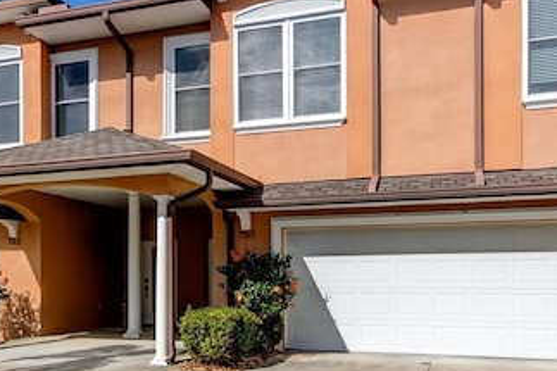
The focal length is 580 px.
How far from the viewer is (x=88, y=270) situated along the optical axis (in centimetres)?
1433

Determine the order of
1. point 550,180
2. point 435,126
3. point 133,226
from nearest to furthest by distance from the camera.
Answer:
point 550,180, point 435,126, point 133,226

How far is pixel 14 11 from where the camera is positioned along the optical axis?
44.7ft

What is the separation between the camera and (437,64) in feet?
33.7

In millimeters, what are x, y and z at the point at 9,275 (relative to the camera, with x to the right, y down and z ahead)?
(-5742, 1934, 13233)

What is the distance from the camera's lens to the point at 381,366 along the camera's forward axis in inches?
364

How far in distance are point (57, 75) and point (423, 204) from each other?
9181mm

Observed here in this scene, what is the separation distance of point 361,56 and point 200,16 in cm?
366

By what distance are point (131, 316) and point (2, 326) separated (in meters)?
2.83

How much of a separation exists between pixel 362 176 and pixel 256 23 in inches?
150

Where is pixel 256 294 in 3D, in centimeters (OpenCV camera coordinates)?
(-35, 186, 998)

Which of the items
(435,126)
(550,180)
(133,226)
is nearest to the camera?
(550,180)

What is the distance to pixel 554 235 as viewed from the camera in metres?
9.29

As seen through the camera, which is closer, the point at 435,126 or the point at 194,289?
the point at 435,126

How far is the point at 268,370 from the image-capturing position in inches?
361

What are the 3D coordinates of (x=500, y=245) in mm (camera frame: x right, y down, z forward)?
(3861, 1046, 9595)

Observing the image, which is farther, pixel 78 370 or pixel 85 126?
pixel 85 126

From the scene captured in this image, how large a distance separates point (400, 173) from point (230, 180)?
3.10 metres

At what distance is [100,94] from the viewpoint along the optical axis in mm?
13434

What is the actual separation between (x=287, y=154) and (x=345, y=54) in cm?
222

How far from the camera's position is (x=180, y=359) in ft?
32.0

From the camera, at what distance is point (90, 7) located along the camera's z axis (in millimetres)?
12538
